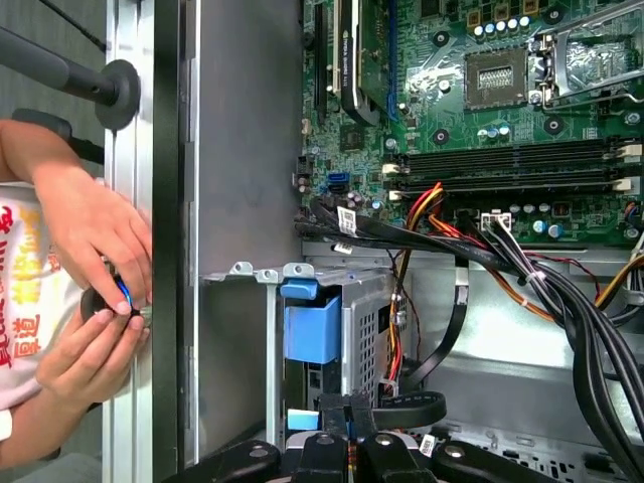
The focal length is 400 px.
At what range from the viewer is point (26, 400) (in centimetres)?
60.7

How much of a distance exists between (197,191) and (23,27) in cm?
223.2

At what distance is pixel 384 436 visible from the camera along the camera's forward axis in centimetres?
11.1

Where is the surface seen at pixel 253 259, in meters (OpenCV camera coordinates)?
(-0.049, 0.010, 0.292)

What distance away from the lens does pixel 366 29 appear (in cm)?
26.3

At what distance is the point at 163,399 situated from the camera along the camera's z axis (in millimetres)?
212

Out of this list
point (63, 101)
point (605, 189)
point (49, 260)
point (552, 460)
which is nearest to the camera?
point (605, 189)

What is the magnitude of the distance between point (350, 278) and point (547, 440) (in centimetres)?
20.1

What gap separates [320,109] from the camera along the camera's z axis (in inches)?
13.16

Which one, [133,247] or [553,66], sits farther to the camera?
[133,247]

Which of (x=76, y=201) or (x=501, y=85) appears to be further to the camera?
(x=76, y=201)

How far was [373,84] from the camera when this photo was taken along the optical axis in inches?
10.91

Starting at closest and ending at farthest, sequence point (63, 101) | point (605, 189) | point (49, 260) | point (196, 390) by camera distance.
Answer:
point (196, 390) → point (605, 189) → point (49, 260) → point (63, 101)

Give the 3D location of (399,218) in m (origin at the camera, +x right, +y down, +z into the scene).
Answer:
(0.062, -0.021, 0.311)

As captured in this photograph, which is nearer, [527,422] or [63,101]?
[527,422]

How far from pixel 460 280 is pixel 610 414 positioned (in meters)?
0.103

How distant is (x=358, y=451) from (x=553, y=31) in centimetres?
29.0

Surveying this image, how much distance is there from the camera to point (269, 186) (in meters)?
0.311

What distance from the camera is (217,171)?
0.258 metres

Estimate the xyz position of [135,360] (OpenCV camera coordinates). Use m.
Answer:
(-0.220, 0.137, 0.473)

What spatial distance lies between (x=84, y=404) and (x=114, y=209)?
22.2 centimetres

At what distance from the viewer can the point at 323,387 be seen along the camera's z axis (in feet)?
0.641

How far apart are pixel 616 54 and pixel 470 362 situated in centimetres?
23.0
